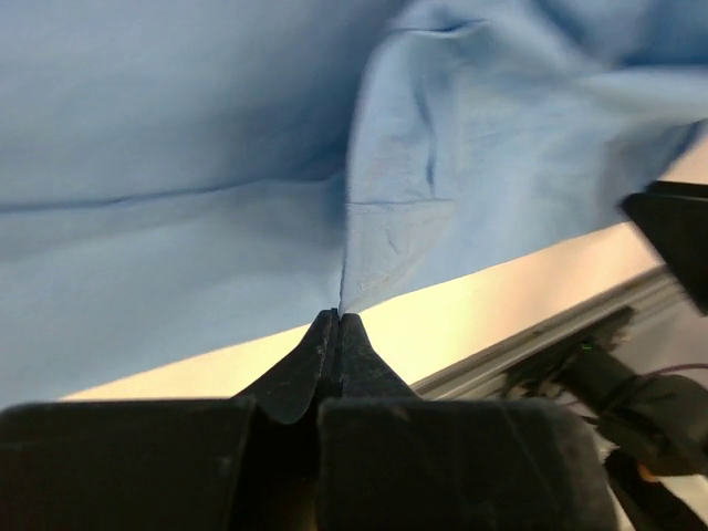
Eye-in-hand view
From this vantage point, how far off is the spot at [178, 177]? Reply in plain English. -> The distance from the camera to the spot at [178, 177] is 0.17m.
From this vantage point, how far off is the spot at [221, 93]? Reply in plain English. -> The distance from the camera to the spot at [221, 93] is 0.16m.
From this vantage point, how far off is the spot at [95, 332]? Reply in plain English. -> The distance from the camera to the spot at [95, 332] is 0.19m.
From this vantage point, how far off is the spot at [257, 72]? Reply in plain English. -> The distance from the camera to the spot at [257, 72] is 0.16m.
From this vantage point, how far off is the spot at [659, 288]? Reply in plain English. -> The distance from the camera to the spot at [659, 288] is 0.48m.
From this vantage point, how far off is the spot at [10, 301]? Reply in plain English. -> The distance from the camera to the spot at [10, 301] is 0.16m.
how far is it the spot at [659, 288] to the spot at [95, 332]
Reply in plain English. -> The actual distance between the spot at [659, 288] and the spot at [95, 332] is close to 0.54m.
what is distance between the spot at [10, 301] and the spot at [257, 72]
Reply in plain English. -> The direct distance between the spot at [10, 301] and the spot at [257, 72] works out to 0.13m.
